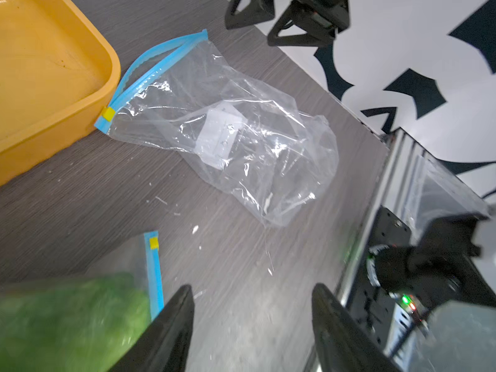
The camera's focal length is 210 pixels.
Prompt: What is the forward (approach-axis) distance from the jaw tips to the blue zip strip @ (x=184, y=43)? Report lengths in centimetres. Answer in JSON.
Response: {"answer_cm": 33.7}

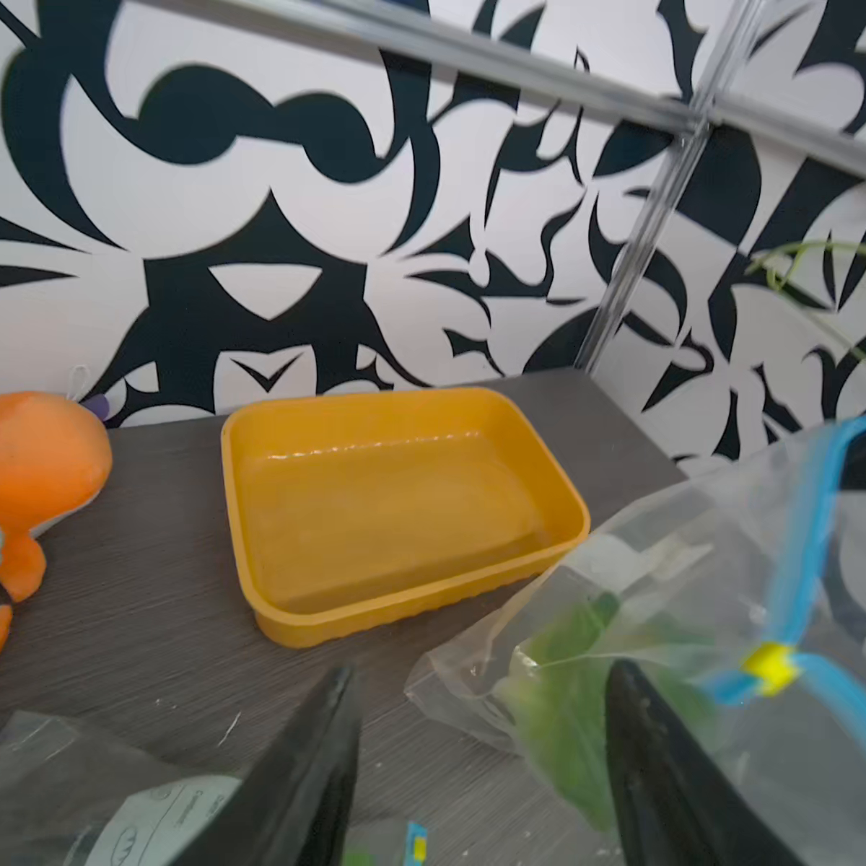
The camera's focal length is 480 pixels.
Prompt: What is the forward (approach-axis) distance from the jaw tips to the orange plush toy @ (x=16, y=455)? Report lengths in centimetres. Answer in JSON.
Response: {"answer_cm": 25.0}

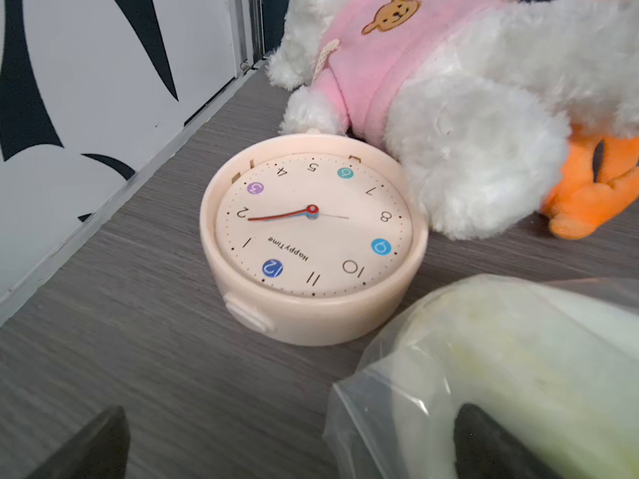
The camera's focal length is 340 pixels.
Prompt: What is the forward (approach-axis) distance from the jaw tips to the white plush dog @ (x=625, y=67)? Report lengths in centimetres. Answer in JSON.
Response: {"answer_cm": 10.7}

